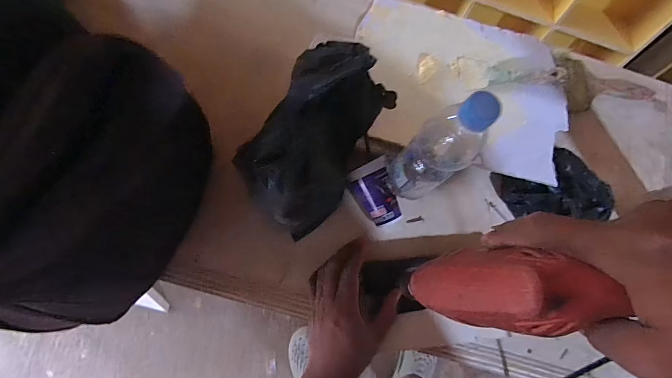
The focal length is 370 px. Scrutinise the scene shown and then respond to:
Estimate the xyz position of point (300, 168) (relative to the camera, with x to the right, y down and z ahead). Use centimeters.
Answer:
(-3.5, -2.1, 37.0)

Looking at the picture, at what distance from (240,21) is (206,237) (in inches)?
13.44

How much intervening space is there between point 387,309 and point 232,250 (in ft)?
0.72

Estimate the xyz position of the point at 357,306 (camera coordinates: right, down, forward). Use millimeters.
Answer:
(26, 140, 434)

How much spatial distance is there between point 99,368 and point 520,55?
155.4 cm

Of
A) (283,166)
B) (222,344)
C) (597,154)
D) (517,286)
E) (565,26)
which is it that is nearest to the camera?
(517,286)

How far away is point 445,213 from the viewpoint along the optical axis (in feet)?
1.77

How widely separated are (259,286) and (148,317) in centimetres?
104.8

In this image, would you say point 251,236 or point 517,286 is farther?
point 251,236

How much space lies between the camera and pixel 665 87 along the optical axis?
649mm

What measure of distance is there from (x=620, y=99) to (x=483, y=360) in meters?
0.50

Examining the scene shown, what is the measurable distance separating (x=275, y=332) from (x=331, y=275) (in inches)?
40.06

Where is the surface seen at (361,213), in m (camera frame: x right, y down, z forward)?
(0.036, 0.035, 0.527)

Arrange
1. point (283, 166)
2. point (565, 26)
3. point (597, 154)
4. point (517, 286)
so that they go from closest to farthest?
point (517, 286), point (283, 166), point (597, 154), point (565, 26)

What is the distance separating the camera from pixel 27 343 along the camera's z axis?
4.193ft

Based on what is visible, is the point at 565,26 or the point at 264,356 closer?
the point at 264,356

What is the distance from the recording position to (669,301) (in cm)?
17.3

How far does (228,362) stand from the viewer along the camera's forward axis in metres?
1.31

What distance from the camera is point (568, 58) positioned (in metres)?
0.63

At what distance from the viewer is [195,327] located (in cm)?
133.0

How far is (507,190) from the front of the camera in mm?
553

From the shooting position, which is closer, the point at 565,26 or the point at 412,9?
the point at 412,9

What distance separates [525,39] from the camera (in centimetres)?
62.9
